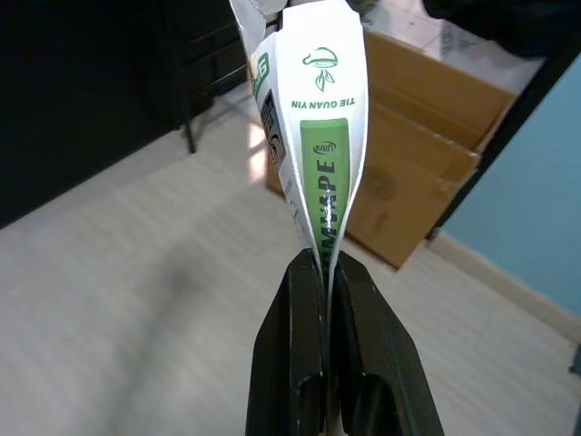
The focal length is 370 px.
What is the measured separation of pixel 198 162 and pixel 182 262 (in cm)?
32.9

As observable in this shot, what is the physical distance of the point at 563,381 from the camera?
2.692ft

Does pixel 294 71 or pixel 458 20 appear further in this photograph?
pixel 458 20

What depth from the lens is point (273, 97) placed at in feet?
0.373

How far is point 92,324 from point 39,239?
0.264 meters

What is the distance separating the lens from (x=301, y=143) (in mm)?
109

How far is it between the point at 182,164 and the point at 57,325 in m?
0.501

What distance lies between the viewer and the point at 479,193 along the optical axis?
0.793 m

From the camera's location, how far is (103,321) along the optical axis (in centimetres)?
79.1

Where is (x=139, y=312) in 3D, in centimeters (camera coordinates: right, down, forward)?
(-33.3, 21.8, 80.6)

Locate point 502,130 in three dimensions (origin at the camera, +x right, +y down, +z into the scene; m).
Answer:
(0.406, -0.160, 0.708)

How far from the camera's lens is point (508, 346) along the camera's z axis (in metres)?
0.845

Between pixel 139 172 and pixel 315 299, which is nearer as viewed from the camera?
pixel 315 299

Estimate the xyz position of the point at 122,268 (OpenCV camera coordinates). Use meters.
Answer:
(-0.393, 0.128, 0.856)

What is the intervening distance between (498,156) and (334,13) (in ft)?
2.414

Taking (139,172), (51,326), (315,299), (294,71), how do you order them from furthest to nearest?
(139,172), (51,326), (294,71), (315,299)

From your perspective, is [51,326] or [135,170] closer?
[51,326]

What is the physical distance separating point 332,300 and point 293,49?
7.6cm

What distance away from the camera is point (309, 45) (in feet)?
0.372

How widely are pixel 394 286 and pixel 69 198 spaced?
2.793 ft

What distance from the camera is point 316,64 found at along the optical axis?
11.3 cm

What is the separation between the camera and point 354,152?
10.9cm

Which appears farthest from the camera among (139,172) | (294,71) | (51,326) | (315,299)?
(139,172)
